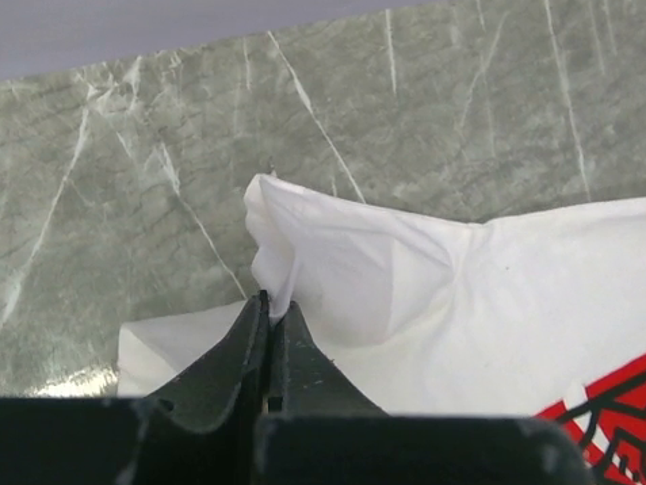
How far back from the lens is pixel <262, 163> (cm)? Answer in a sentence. From the lens, pixel <262, 163> is about 32.4 cm away.
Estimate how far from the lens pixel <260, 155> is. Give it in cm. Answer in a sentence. Pixel <260, 155> appears at a camera distance of 32.5 cm.
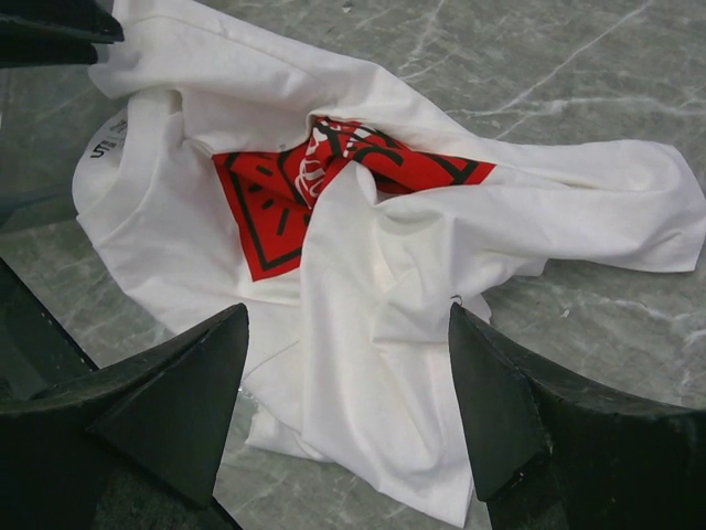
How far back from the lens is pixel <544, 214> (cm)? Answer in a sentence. From the lens, pixel <544, 214> is about 31.2 cm away.
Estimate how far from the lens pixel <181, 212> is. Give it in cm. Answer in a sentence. Pixel <181, 212> appears at a camera distance of 34.1 cm.
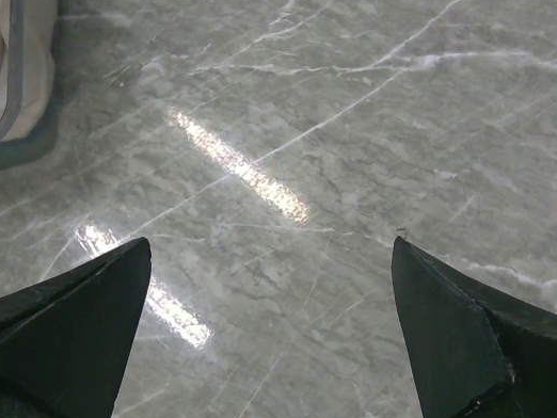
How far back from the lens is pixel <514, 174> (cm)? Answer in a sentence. From the lens, pixel <514, 174> is about 32.0 cm away.
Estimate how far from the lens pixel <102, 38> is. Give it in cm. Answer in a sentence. Pixel <102, 38> appears at a camera distance of 41.7 cm.
